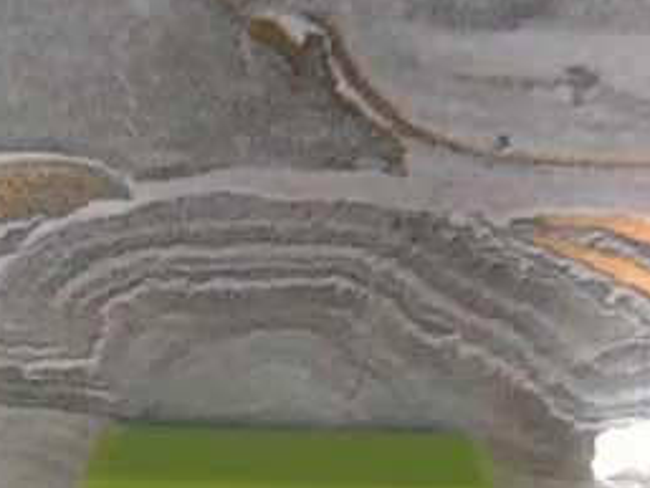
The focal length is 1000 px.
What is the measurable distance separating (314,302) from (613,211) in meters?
0.024

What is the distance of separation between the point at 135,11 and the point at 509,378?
0.134 ft

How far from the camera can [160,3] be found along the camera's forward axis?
0.073 m

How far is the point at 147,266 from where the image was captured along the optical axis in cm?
7.8

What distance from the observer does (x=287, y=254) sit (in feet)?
0.257

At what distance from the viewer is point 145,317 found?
0.079 m

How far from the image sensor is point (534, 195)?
0.078 m

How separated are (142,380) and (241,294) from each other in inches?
0.44

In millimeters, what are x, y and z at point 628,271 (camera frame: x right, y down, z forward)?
(24, 2, 80)

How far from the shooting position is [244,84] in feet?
0.245

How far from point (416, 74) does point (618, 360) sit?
28 mm

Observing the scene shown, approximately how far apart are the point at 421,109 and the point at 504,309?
0.057ft

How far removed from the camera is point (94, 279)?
78mm

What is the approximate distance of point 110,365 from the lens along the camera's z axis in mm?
80

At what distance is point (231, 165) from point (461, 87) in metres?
0.018

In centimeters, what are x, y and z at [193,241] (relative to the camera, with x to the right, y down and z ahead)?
(-1.0, 0.0, 7.8)

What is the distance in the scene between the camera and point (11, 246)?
0.077 m

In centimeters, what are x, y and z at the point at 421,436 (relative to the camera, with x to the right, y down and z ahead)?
(0.8, 1.6, 8.2)
